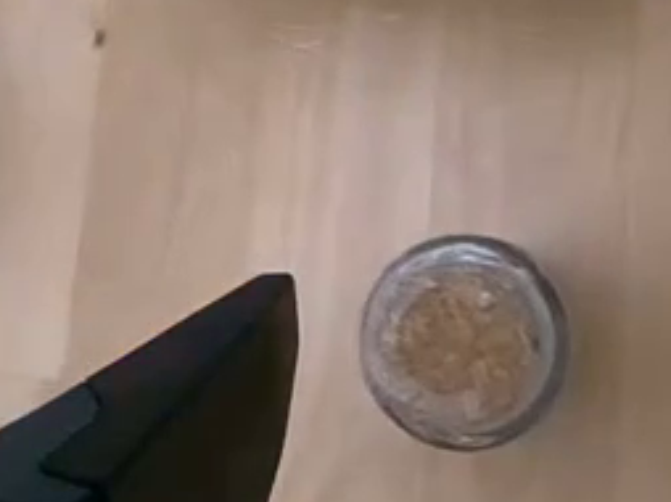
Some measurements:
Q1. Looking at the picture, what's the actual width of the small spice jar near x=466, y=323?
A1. 4 centimeters.

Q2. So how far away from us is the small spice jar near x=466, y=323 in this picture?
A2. 15 centimeters.

